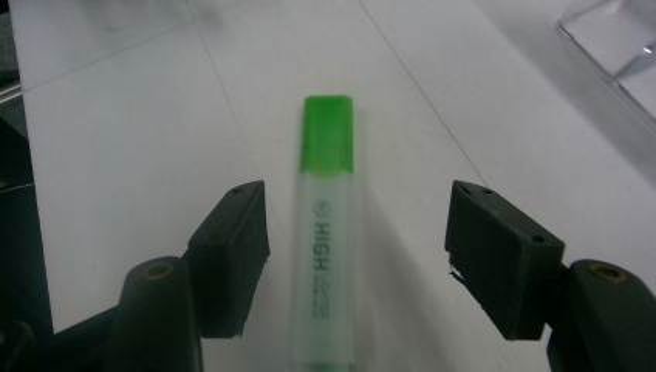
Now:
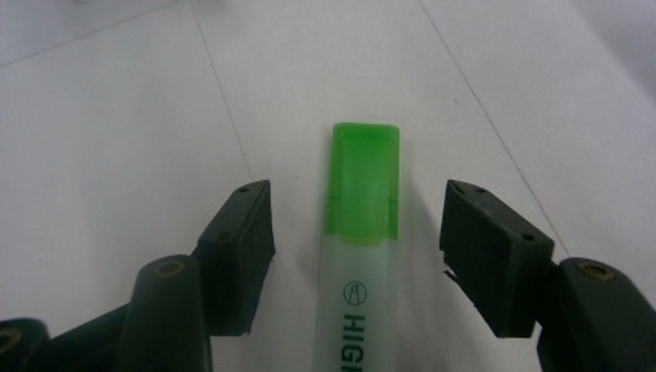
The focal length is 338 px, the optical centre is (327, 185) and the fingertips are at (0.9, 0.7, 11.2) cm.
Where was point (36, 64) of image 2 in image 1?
[78, 75]
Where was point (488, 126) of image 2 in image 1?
[421, 96]
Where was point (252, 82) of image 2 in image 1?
[244, 77]
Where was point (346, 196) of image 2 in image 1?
[313, 146]
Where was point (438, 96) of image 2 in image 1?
[383, 77]
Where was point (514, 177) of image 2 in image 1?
[447, 135]
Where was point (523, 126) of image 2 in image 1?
[448, 94]
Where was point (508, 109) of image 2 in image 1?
[435, 83]
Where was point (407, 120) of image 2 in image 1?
[359, 94]
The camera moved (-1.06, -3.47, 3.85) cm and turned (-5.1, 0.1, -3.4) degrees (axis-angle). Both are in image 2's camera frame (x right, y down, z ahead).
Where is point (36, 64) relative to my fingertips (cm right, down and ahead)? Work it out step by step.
Same point in image 1: (78, 75)
Lens distortion: small
Without the rotation = (78, 75) rotated by (5.1, -0.1, 3.4) degrees = (76, 25)
Disparity in x = 76 - 36 = 40 px
Pixels from centre = 76 - 327 = -251 px
Depth = (focal length × move right - pixels from centre × move ahead) / disparity = (338 × (-1.06) - (-251) × 3.85) / 40 = (-358.28 - (-966.35)) / 40 = 608.07 / 40 = 15.2 cm
Right of the camera = (x - centre x) × depth / focal length = (36 - 327) × 15.2 / 338 = -13.1 cm
Down from the camera = (y - centre y) × depth / focal length = (64 - 185) × 15.2 / 338 = -5.4 cm
From the fingertips = (right, down, depth) - fingertips = (-13.1, -5.4, 15.2) - (0.9, 0.7, 11.2) = (-14.0, -6.1, 4.0) cm
Between the fingers? no
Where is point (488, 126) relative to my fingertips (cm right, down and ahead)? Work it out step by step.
Same point in image 1: (421, 96)
Lens distortion: small
Without the rotation = (421, 96) rotated by (5.1, -0.1, 3.4) degrees = (429, 69)
Disparity in x = 429 - 488 = -59 px
Pixels from centre = 429 - 327 = 102 px
Depth = (focal length × move right - pixels from centre × move ahead) / disparity = (338 × (-1.06) - 102 × 3.85) / (-59) = (-358.28 - 392.7) / (-59) = -750.98 / (-59) = 12.7 cm
Right of the camera = (x - centre x) × depth / focal length = (488 - 327) × 12.7 / 338 = 6.0 cm
Down from the camera = (y - centre y) × depth / focal length = (126 - 185) × 12.7 / 338 = -2.2 cm
From the fingertips = (right, down, depth) - fingertips = (6.0, -2.2, 12.7) - (0.9, 0.7, 11.2) = (5.1, -2.9, 1.5) cm
Between the fingers? no
